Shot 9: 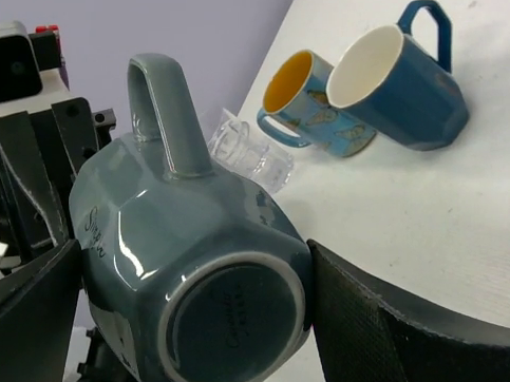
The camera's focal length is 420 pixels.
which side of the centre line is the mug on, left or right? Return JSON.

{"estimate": "right"}

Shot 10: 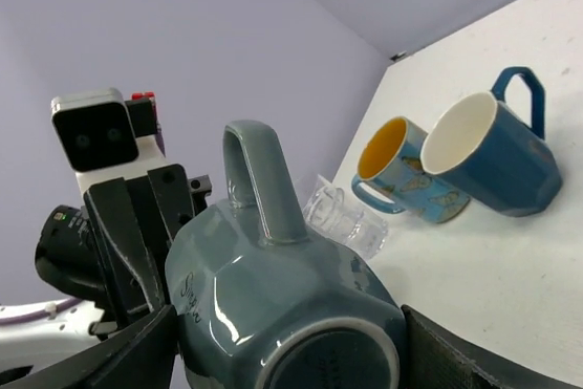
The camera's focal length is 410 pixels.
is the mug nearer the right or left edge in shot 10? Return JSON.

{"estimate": "right"}

